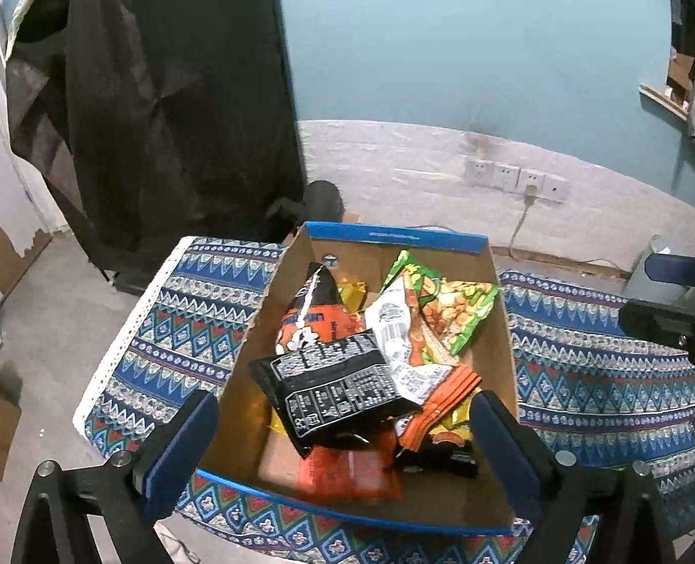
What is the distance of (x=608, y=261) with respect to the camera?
86.9 centimetres

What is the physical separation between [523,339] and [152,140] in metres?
0.64

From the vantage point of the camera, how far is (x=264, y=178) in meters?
0.76

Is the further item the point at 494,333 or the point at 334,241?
the point at 334,241

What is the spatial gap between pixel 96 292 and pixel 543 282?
1485 mm

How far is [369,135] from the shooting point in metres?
0.84

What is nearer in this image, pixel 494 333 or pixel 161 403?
pixel 494 333

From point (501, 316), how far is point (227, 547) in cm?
71.3

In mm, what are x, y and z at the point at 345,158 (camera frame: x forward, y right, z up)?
(917, -6, 382)

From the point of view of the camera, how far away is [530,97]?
0.62 m

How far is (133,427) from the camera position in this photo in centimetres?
29.7

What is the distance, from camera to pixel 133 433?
29.1 cm

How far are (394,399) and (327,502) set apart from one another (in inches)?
5.52

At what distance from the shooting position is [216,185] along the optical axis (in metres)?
0.58

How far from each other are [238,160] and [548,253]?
101.9 cm

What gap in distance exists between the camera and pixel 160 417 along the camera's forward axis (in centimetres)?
31.4

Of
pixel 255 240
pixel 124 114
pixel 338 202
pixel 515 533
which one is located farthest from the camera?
pixel 338 202

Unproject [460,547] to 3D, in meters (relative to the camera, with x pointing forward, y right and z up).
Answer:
(0.195, 0.106, -0.242)

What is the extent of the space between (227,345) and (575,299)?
20.33 inches

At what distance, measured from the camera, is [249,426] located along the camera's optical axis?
25.7 centimetres

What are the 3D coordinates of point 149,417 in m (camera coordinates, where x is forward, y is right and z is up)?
(0.312, -0.253, -0.168)

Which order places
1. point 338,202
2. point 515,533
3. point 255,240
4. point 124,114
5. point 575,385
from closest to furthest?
point 515,533, point 575,385, point 124,114, point 255,240, point 338,202

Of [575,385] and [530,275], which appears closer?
[575,385]
